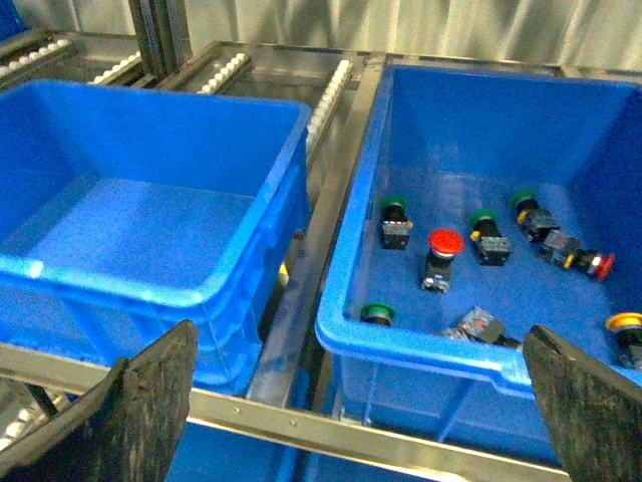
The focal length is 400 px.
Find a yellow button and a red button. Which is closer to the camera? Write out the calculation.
Yellow button: at (624, 320), depth ≈ 42.3 cm
Red button: at (446, 242), depth ≈ 48.4 cm
Comparison: 42.3 < 48.4
Closer: yellow button
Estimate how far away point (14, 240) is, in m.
0.55
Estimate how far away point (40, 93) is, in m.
0.58
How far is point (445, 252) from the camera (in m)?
0.47
